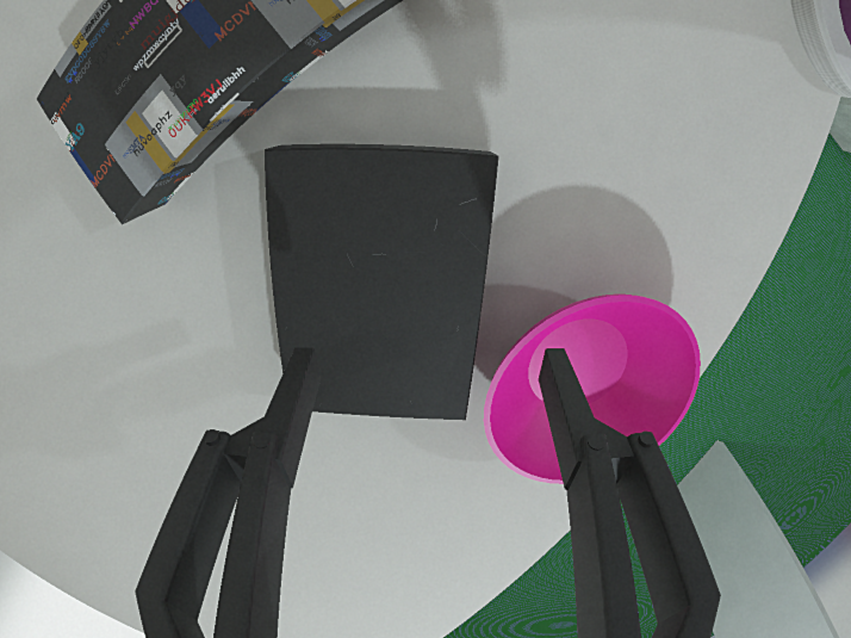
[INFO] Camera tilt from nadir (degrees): 27
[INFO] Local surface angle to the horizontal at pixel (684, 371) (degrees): 63
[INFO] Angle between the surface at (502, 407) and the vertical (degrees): 36
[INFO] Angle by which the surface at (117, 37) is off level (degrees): 0
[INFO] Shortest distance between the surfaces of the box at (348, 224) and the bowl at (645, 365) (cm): 0.9
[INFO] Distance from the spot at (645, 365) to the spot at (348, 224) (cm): 15.7
